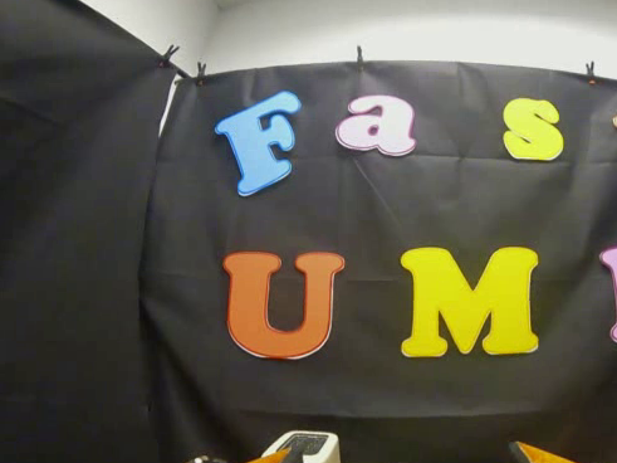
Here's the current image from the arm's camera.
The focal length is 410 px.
Q: In this picture, how far from the camera is the point at <446, 0>?
A: 1.297 metres B: 1.873 metres C: 2.706 metres D: 0.898 metres
A: B
Q: i need the depth for the point at <319, 78>
A: 1.159 metres B: 0.707 metres C: 1.898 metres D: 3.110 metres
A: A
Q: I'm wondering how far the point at <285, 28> is from the point at <136, 334>.
A: 3.887 metres B: 1.987 metres C: 7.602 metres
A: B
Q: Identify whichever of the point at <106, 395> and the point at <136, 334> lies farther from the camera.
A: the point at <136, 334> B: the point at <106, 395>
A: A
Q: Relative to the point at <479, 111>, how far back does the point at <285, 28> sit?
A: 0.739 metres B: 1.073 metres
A: B
